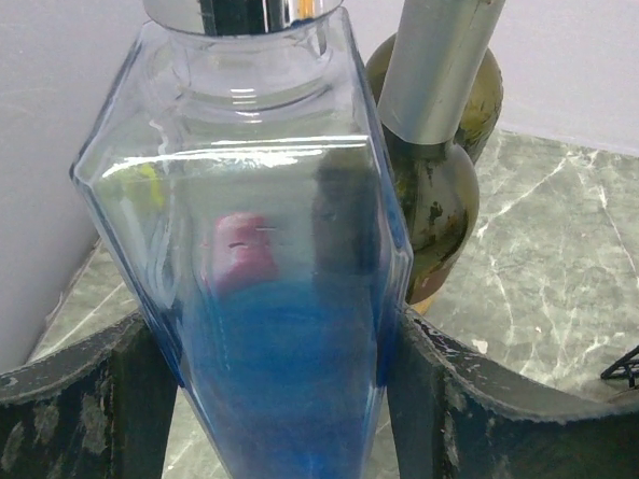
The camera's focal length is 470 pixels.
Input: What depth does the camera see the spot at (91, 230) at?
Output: Depth: 40.3cm.
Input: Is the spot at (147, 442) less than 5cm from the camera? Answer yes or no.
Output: no
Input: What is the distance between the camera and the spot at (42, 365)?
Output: Roughly 8.7cm.
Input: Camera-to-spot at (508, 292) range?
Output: It's 39.5cm away.
